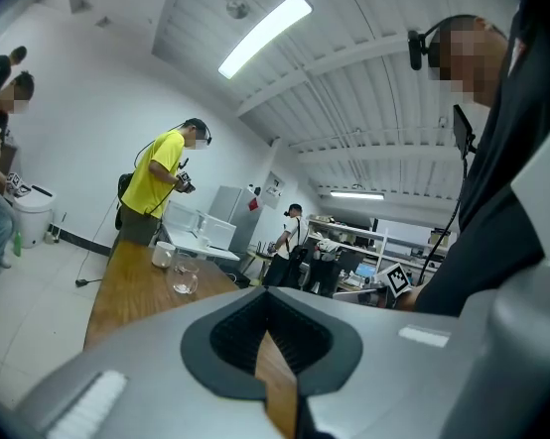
Input: Give the pixel coordinates of a mug.
Output: [162, 254]
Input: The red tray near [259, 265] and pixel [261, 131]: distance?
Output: red tray not visible
Input: Between pixel [338, 176] and pixel [296, 111], which is nearer the lens?
Output: pixel [296, 111]
